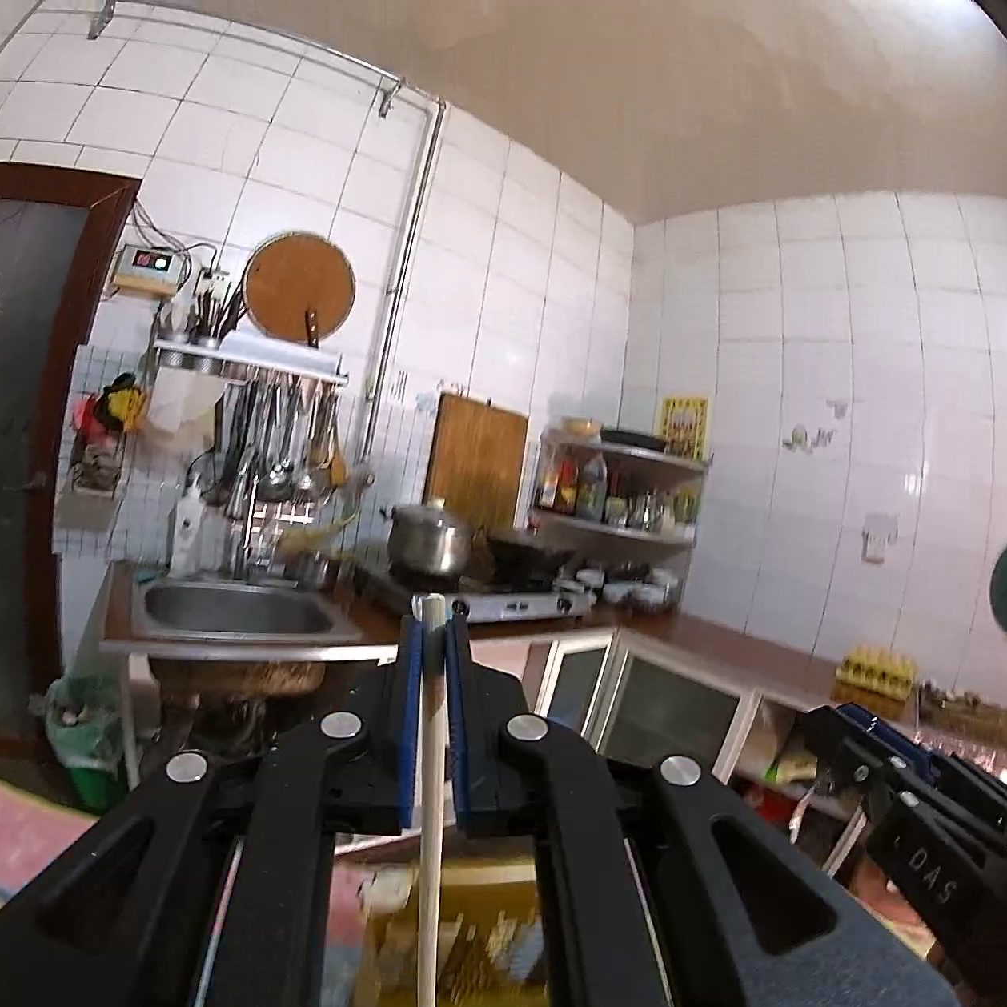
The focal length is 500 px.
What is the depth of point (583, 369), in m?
2.19
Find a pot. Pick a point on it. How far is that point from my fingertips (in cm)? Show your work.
Where the fingertips would meet: pixel (431, 638), depth ≈ 13.1 cm
Pot: pixel (430, 539), depth ≈ 135.9 cm
Forward = object depth − fingertip depth = 135.9 − 13.1 = 122.8 cm
Right of the fingertips ≈ -0.5 cm
Down from the fingertips ≈ 4.8 cm
Total distance = √(forward² + right² + down²) = √(122.8² + (-0.5)² + 4.8²) = 122.9 cm
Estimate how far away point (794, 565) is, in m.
1.56
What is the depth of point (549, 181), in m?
1.92
